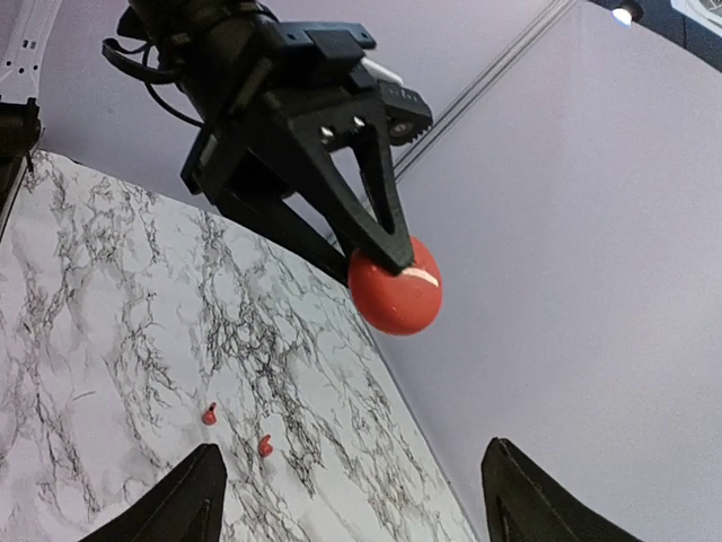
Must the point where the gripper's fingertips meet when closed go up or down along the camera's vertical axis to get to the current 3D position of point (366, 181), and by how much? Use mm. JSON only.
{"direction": "up", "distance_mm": 91}

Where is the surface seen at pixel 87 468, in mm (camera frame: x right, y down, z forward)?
(-242, 182, 267)

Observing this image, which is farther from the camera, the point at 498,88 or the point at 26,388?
the point at 498,88

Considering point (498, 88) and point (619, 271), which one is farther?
point (498, 88)

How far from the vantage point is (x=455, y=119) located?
87.9 centimetres

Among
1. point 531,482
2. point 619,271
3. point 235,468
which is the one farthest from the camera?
point 619,271

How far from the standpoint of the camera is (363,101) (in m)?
0.156

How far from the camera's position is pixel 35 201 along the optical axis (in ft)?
1.348

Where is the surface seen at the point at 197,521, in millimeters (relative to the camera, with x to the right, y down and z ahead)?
(-37, 61, 75)

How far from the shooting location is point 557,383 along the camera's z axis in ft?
1.943

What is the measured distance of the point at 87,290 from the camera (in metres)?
0.401

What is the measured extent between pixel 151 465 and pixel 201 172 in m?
0.313

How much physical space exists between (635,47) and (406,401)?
92.2 centimetres

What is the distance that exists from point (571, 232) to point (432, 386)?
0.405m

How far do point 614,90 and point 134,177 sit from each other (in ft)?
3.244

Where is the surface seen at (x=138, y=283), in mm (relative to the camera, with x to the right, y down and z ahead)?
(-289, 20, 473)

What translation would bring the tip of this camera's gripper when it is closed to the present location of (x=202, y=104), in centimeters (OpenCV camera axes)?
(-6.7, -12.4, 5.8)

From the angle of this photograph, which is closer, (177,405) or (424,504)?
(177,405)

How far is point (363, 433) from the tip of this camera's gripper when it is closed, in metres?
0.536

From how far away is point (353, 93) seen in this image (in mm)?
155

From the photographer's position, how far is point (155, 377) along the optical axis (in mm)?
397

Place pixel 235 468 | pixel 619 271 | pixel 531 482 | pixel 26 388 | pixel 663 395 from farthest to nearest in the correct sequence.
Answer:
pixel 619 271
pixel 663 395
pixel 235 468
pixel 26 388
pixel 531 482

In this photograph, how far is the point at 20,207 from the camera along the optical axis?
1.264ft

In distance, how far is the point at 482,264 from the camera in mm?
747

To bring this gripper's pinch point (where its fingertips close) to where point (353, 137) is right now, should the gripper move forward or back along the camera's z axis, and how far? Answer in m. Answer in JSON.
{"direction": "forward", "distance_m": 0.066}

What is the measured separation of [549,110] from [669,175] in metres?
0.297

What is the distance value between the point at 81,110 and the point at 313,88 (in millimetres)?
628
